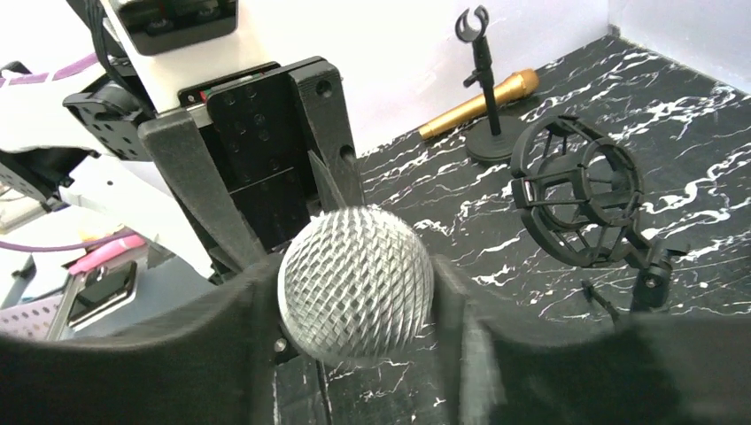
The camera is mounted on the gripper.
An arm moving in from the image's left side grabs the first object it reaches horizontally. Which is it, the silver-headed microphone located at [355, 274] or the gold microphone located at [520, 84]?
The silver-headed microphone.
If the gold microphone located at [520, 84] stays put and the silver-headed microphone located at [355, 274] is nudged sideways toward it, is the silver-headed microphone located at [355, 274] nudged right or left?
Right.
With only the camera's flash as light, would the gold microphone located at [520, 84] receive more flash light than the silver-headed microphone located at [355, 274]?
No.
